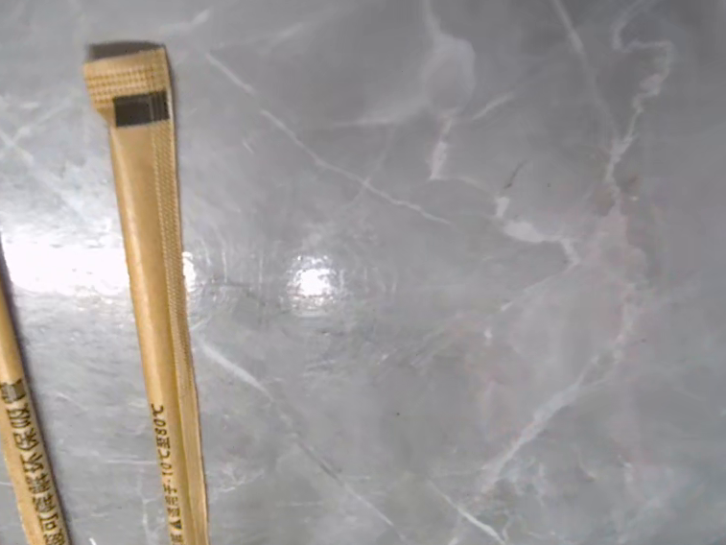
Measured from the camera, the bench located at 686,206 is 163 millimetres away.
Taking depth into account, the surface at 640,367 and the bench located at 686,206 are 44 millimetres apart.
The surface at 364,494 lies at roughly 190 millimetres from the camera.
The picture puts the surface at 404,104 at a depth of 134 millimetres.
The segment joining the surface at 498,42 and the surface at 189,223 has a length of 67 millimetres.
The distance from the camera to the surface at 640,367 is 187 millimetres.
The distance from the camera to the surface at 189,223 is 134 millimetres.
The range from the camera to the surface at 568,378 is 183 millimetres.
